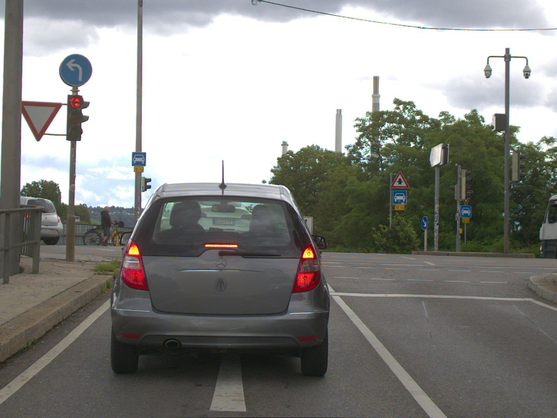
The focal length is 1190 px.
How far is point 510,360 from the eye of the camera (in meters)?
11.3

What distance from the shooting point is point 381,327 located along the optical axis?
13.7m

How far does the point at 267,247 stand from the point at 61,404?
2.01 m

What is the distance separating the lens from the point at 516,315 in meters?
15.7

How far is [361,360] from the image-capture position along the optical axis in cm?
1094

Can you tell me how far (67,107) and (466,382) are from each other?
14051mm

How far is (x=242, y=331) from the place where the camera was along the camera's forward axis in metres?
8.98

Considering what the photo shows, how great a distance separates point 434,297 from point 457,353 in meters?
6.67

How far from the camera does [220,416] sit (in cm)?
795

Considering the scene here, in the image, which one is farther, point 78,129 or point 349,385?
point 78,129

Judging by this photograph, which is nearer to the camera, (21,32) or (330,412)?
(330,412)

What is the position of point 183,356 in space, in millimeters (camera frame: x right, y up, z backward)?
(-740, -1139, -9250)

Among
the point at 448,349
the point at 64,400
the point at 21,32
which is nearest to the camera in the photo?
the point at 64,400

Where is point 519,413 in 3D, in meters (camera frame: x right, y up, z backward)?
(1.69, -1.43, -8.42)

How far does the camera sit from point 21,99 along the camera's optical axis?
1857 centimetres

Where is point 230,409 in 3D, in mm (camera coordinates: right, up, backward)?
(-333, -1383, -8286)

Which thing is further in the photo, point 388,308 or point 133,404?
point 388,308

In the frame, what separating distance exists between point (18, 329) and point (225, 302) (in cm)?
289

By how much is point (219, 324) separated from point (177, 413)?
1.10m

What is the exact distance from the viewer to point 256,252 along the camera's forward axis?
31.4 feet

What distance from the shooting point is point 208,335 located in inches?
351

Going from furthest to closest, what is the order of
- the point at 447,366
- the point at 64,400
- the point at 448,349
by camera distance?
1. the point at 448,349
2. the point at 447,366
3. the point at 64,400

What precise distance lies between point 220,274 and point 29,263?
10253 mm
